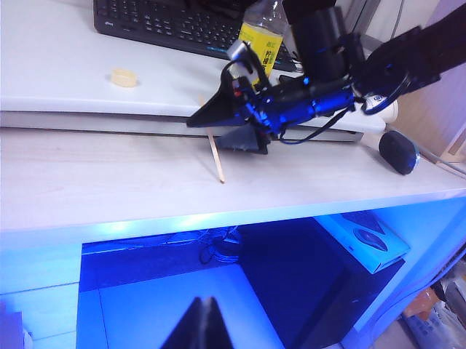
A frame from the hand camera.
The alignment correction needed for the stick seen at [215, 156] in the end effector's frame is 2.8 centimetres to the left and 12.5 centimetres down.
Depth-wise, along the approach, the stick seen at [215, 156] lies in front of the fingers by 36.0 centimetres.
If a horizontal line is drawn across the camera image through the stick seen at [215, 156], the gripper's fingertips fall below it.
